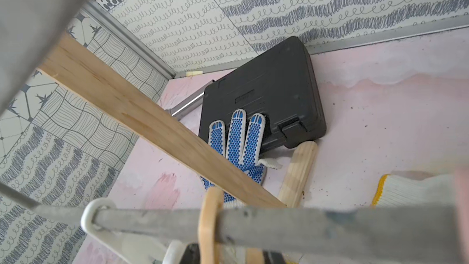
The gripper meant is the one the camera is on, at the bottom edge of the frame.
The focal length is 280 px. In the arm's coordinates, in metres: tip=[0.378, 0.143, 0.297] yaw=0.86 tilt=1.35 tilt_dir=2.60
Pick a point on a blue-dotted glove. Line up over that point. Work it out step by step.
Blue-dotted glove: at (243, 154)
Spot straight below the gripper: (229, 258)
Error right in the picture ~ -0.137 m (as if seen from straight overhead; perspective puts the point's pixel right of the landing spot)
Error up in the picture ~ 0.245 m
Picture right, in the arm's axes = (cos(yaw), sin(yaw)) = (cos(0.86), sin(0.86)) = (0.652, 0.758)
Picture up, in the arm's axes = (-sin(yaw), cos(yaw)) = (-0.758, 0.652)
Move = error right * picture right + error up * picture up = -0.137 * (0.652, 0.758) + 0.245 * (-0.758, 0.652) = (-0.275, 0.056) m
Goal = tip + move = (0.378, 0.143) + (-0.275, 0.056) = (0.103, 0.199) m
Length of the move = sqrt((-0.275)**2 + 0.056**2) = 0.281 m
Lined up to begin with (within 0.02 m)? 0.281 >= 0.02, so no
